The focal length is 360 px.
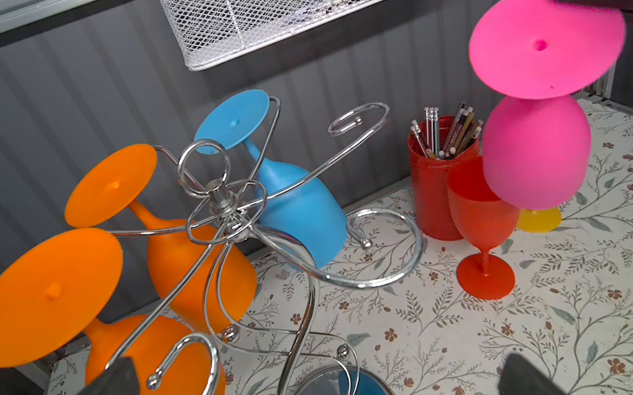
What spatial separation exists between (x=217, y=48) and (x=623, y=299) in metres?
0.56

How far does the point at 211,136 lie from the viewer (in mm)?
312

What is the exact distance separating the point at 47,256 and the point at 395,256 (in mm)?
476

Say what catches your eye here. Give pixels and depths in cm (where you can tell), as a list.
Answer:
- red wine glass (481, 204)
- red pencil cup (432, 186): 52.9 cm
- blue wine glass (298, 209)

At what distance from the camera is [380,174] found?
0.73 m

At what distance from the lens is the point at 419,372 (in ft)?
1.50

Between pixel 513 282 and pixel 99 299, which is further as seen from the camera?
pixel 513 282

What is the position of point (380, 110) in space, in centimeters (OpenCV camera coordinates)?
(11.8, -15.1, 65.9)

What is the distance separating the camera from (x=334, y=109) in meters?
0.63

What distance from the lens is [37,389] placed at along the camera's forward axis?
60.5 centimetres

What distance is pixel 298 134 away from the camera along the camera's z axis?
0.63m

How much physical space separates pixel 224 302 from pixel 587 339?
0.41 metres

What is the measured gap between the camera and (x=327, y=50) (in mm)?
573

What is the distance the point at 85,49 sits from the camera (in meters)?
0.47

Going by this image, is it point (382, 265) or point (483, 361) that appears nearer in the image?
point (483, 361)

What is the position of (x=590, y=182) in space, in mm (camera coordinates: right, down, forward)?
(445, -24, 589)

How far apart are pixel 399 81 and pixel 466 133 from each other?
17.6 centimetres

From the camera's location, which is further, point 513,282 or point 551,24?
point 513,282
